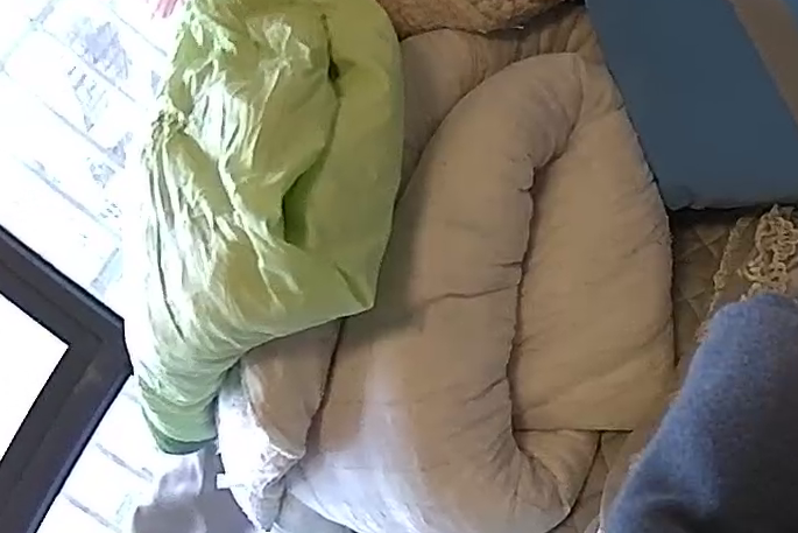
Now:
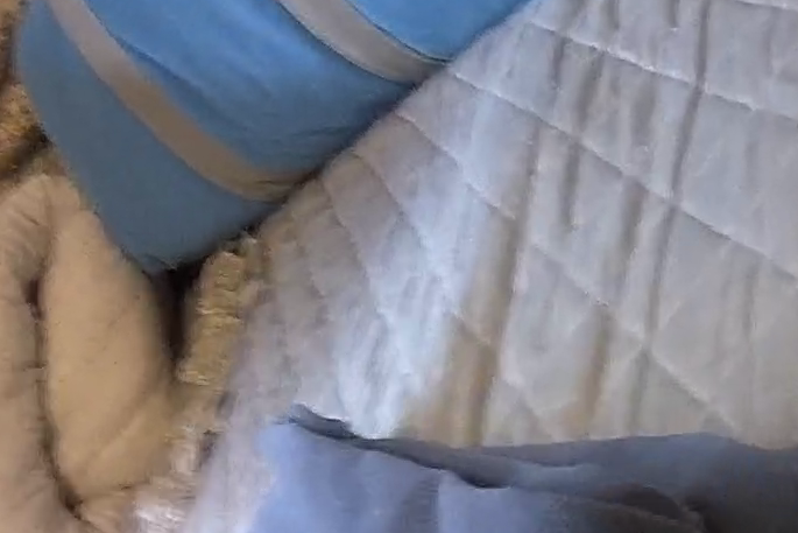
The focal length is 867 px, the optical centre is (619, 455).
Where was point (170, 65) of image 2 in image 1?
out of view
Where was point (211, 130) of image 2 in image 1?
out of view
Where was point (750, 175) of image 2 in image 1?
out of view
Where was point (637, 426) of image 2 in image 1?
out of view
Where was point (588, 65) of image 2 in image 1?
out of view
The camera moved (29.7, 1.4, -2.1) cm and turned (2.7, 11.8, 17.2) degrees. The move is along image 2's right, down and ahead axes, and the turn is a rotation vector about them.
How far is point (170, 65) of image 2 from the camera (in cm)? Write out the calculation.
Same point in image 1: out of view, so can't triangulate
Estimated depth ≈ 56.8 cm
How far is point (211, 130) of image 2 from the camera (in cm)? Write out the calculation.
Same point in image 1: out of view, so can't triangulate
Estimated depth ≈ 61.4 cm
